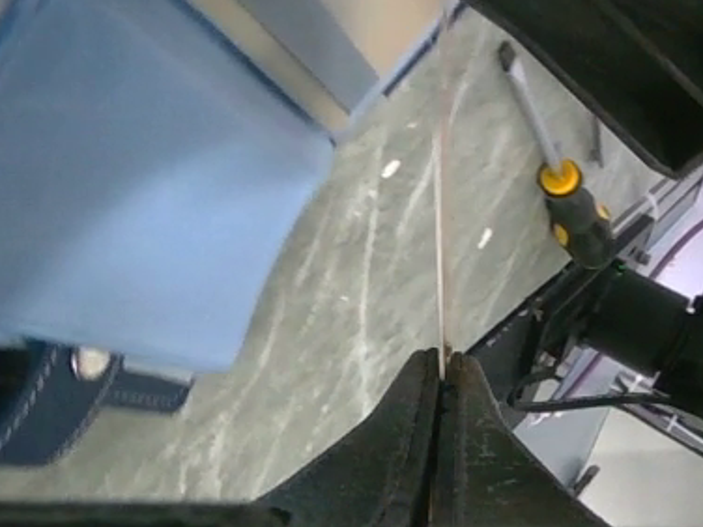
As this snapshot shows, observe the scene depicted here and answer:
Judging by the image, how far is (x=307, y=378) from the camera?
11.04 inches

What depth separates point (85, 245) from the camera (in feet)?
0.52

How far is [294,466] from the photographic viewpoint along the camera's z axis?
11.95 inches

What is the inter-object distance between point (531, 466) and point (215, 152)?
110 mm

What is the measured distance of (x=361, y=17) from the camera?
7.84 inches

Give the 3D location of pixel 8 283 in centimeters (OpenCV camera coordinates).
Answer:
(-5.7, 0.3, 14.7)

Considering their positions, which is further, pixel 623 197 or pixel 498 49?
pixel 623 197

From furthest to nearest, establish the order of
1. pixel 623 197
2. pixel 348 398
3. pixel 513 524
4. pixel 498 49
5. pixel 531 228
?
pixel 623 197
pixel 531 228
pixel 348 398
pixel 498 49
pixel 513 524

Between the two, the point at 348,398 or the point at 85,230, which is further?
the point at 348,398

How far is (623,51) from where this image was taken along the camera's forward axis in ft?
0.57

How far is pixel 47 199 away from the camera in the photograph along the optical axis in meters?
0.15

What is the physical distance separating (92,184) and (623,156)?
39.4 cm

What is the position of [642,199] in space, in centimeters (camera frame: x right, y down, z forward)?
(21.5, -4.8, 57.1)

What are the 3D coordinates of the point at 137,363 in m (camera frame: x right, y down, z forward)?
(-0.046, 0.022, 0.189)

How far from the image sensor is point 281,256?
0.23 meters

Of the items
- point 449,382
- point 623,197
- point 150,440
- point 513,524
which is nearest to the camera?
point 513,524

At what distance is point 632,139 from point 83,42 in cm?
11.8

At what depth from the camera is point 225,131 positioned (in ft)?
0.58

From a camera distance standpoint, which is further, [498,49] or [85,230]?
[498,49]

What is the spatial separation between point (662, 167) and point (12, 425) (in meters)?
0.15

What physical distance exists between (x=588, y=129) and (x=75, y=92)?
308 millimetres

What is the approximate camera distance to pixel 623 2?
0.541ft

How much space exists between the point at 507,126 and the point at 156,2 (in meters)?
0.19
